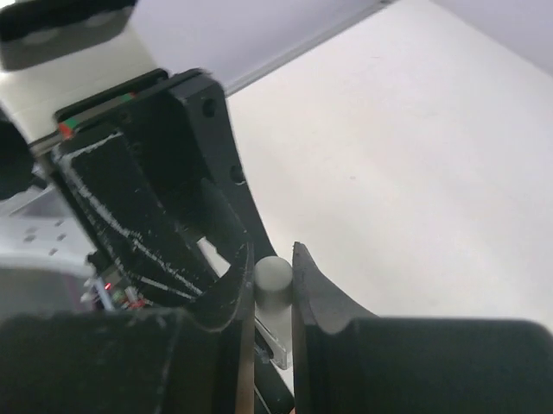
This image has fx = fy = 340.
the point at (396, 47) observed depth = 68.2 cm
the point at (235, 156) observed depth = 15.5 cm
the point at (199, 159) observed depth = 14.6 cm
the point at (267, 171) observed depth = 58.7 cm
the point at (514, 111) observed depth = 58.9 cm
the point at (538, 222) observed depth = 50.4 cm
